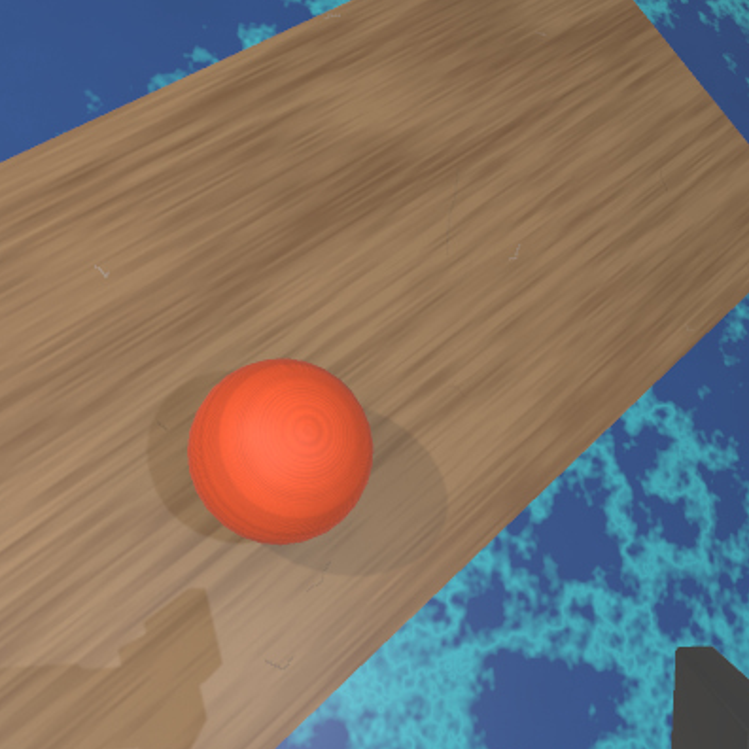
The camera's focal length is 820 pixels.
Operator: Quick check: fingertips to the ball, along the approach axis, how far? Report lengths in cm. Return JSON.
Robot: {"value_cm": 10.8}
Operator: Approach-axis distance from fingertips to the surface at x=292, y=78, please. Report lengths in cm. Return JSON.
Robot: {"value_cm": 23.4}
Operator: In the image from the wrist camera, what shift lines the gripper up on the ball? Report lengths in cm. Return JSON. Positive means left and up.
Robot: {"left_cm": 1.0, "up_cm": 1.1}
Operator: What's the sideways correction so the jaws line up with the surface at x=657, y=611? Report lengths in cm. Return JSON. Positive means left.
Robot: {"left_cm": -12.8}
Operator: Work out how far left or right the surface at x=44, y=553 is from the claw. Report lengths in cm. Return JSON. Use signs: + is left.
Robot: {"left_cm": 8.3}
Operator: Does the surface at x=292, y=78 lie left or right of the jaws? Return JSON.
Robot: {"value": "left"}
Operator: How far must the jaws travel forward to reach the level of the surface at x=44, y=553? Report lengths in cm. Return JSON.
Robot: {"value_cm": 12.8}
